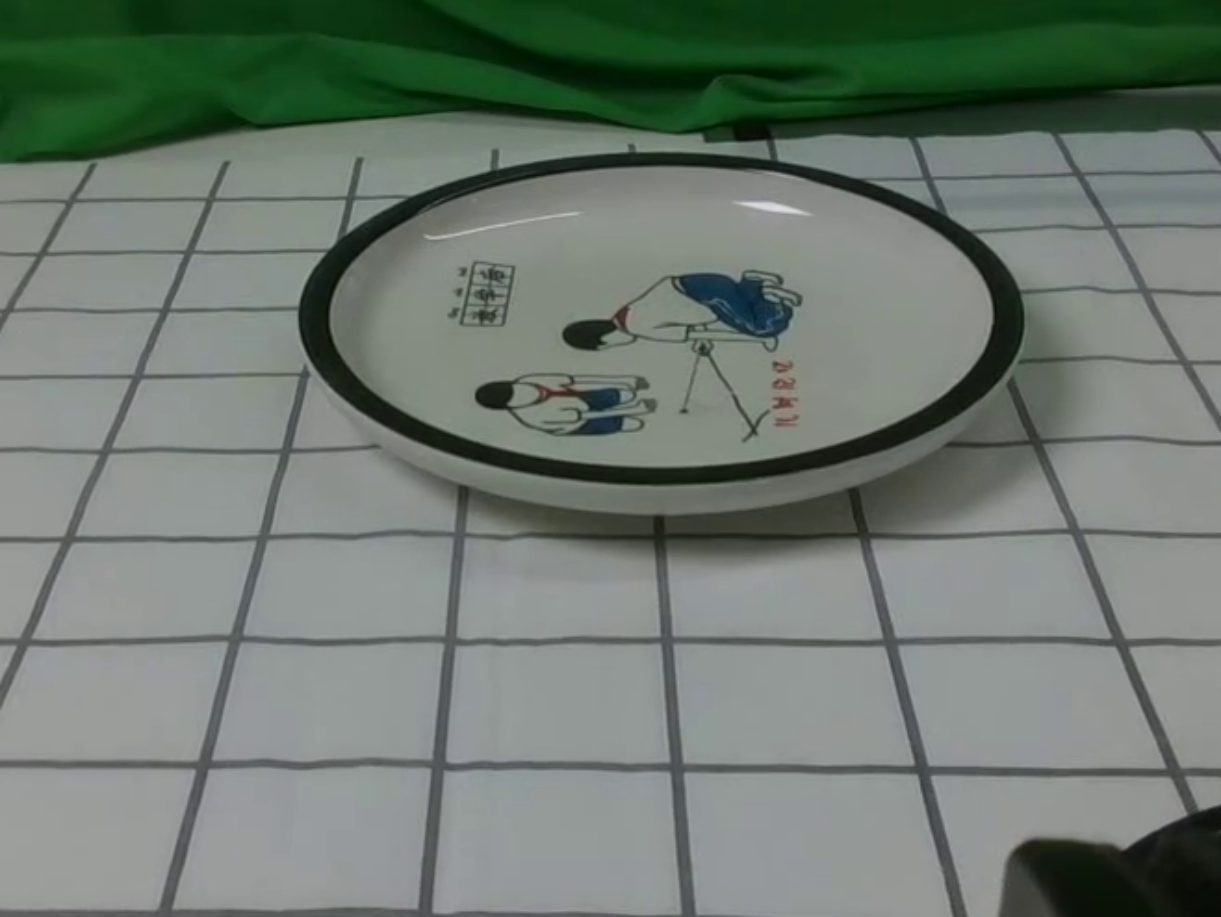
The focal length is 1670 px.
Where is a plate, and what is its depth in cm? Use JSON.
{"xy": [628, 335], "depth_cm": 46.5}
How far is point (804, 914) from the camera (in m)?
0.299
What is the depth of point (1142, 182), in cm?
54.8
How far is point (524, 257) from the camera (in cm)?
50.5
